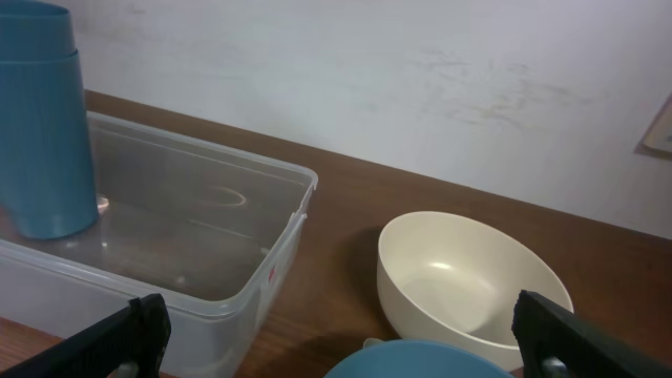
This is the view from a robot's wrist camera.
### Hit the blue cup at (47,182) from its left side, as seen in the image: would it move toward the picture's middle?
Yes.

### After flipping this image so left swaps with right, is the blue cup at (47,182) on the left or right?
Right.

